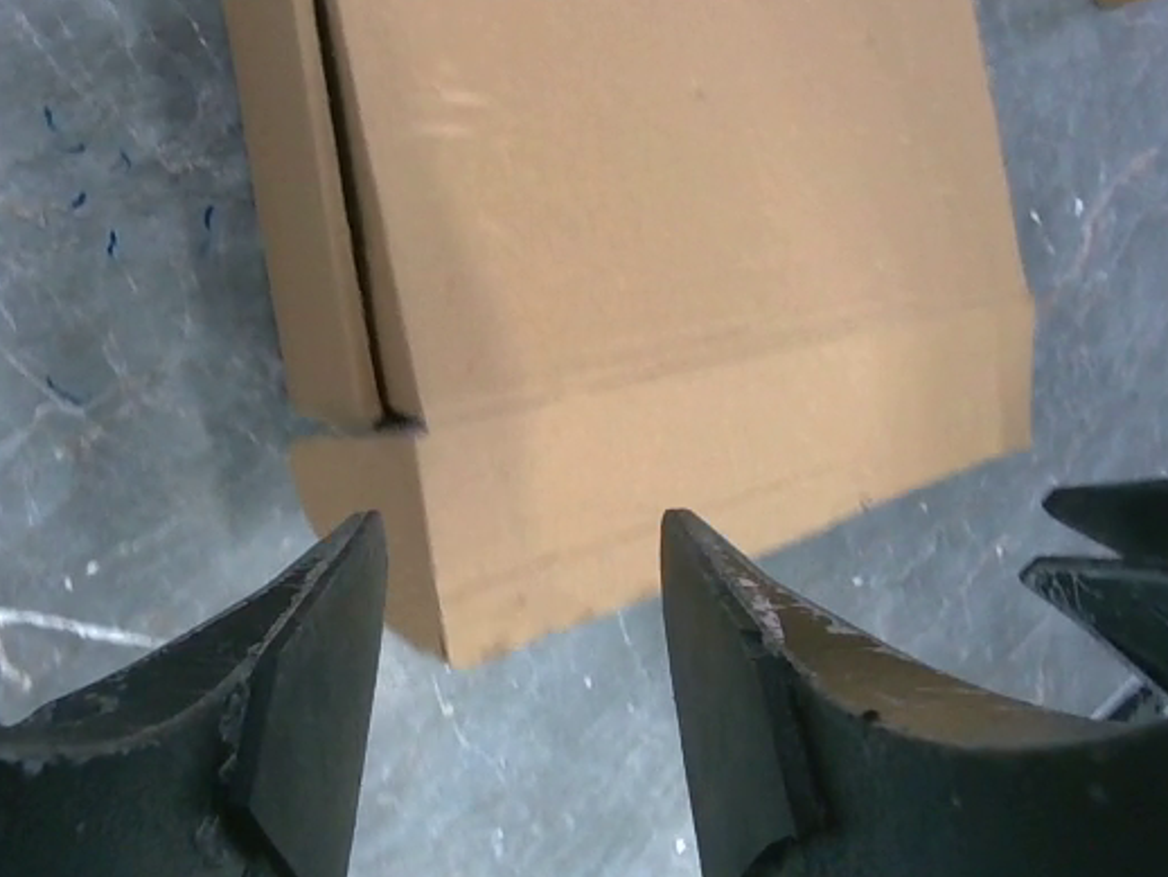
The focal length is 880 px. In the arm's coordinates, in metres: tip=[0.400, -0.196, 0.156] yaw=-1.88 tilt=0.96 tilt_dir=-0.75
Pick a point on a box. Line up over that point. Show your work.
Box: at (670, 246)
Spot straight below the gripper: (288, 468)
Error right in the picture ≈ 0.086 m
Error up in the picture ≈ 0.061 m
Picture right, in the arm's axes = (cos(yaw), sin(yaw)) = (cos(-1.88), sin(-1.88)) = (-0.304, -0.953)
Picture up, in the arm's axes = (-sin(yaw), cos(yaw)) = (0.953, -0.304)
Move = error right × picture right + error up × picture up = 0.086 × (-0.304, -0.953) + 0.061 × (0.953, -0.304) = (0.032, -0.101) m
New position = tip + move = (0.400, -0.196) + (0.032, -0.101) = (0.432, -0.297) m
Distance to move = √(0.032² + (-0.101)²) = 0.106 m
Lined up before the move (within 0.02 m)? 0.106 ≥ 0.02, so no
